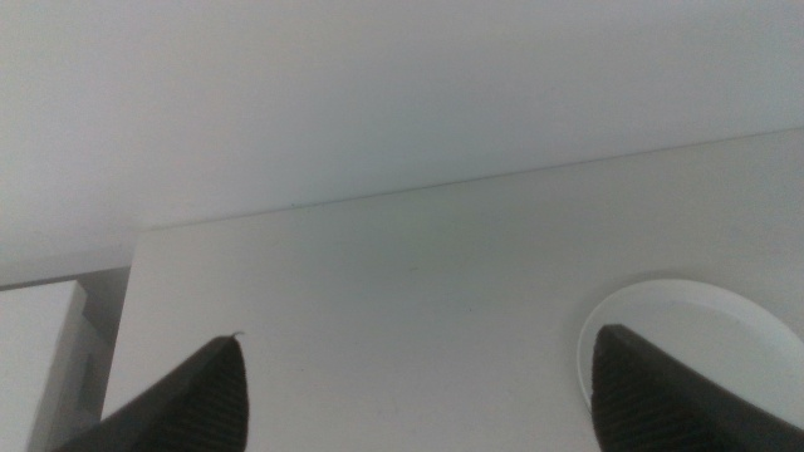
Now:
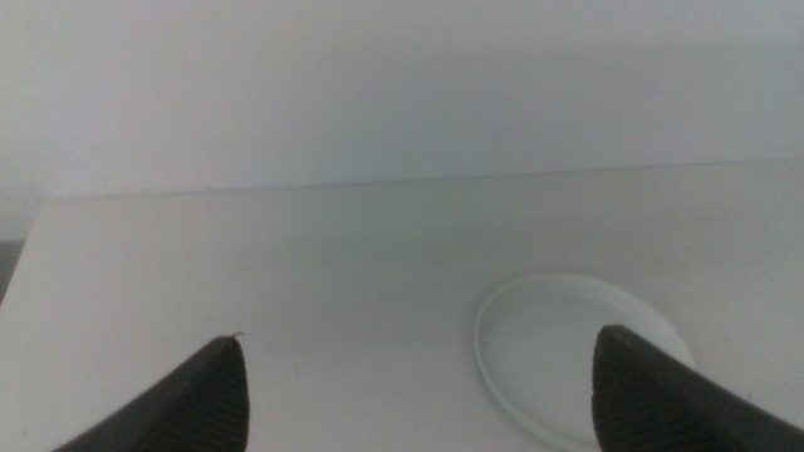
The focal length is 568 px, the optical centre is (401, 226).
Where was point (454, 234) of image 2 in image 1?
[545, 236]
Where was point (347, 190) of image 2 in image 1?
[429, 194]
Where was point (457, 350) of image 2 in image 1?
[559, 372]
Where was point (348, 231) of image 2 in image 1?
[434, 241]
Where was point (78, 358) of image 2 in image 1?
hidden
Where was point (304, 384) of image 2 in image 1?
[403, 414]
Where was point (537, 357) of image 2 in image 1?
hidden
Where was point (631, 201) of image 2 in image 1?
[744, 183]
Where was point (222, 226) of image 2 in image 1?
[309, 244]
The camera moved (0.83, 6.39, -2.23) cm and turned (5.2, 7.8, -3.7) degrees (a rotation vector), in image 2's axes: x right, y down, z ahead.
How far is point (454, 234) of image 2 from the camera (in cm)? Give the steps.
Match in image 1: (545, 236)
Lens distortion: small
Corrected for the turn = (545, 236) rotated by (-5.2, -7.8, 3.7) degrees = (463, 294)
Shift in y = 294 - 234 = 60 px
Pixels from centre = 294 - 226 = 68 px
Depth = (focal length * move down - pixels from centre * move ahead) / shift = (568 * 6.39 - 68 * (-2.23)) / 60 = (3629.52 - (-151.64)) / 60 = 3781.16 / 60 = 63.0 cm
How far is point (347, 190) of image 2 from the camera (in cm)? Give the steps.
Match in image 1: (429, 194)
Lens distortion: small
Corrected for the turn = (429, 194) rotated by (-5.2, -7.8, 3.7) degrees = (352, 245)
Shift in y = 245 - 190 = 55 px
Pixels from centre = 245 - 226 = 19 px
Depth = (focal length * move down - pixels from centre * move ahead) / shift = (568 * 6.39 - 19 * (-2.23)) / 55 = (3629.52 - (-42.37)) / 55 = 3671.89 / 55 = 66.8 cm
